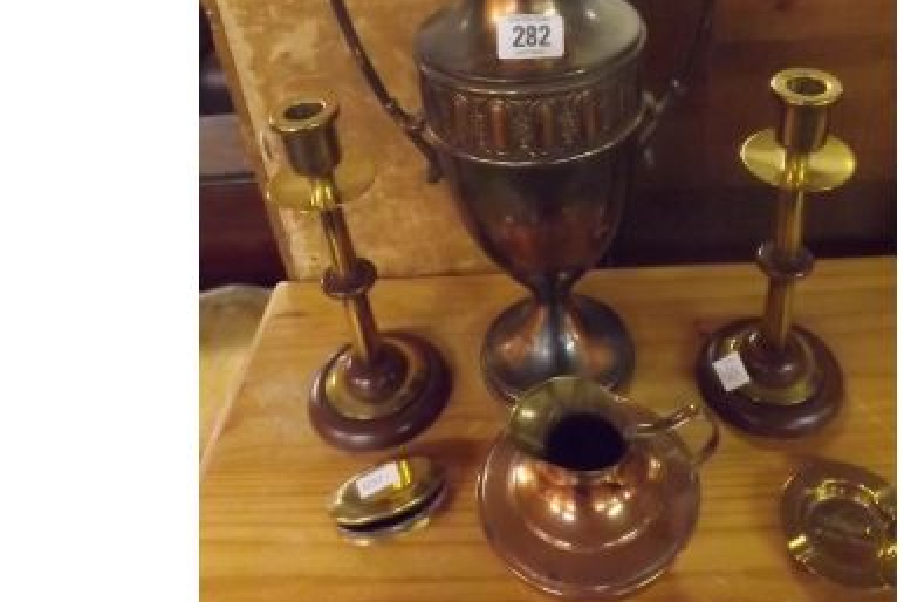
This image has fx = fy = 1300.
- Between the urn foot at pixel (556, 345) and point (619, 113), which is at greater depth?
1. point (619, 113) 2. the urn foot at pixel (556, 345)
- 2
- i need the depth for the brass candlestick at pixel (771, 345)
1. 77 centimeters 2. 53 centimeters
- 1
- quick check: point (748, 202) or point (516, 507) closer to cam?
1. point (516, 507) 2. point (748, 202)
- 1
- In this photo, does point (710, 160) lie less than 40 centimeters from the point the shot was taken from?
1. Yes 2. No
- 2
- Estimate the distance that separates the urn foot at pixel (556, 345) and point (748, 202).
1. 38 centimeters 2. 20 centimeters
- 2
